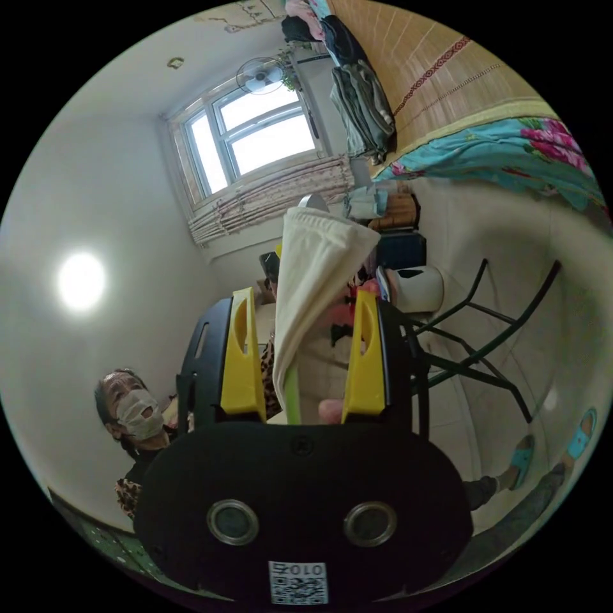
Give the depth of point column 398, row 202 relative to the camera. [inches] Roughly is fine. 59 inches
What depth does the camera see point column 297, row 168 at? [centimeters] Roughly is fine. 175 centimeters
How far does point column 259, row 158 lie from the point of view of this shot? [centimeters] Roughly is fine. 193 centimeters
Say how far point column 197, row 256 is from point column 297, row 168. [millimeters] 2120 millimeters
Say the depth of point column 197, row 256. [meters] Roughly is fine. 2.65 meters
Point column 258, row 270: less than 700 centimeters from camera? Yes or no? Yes
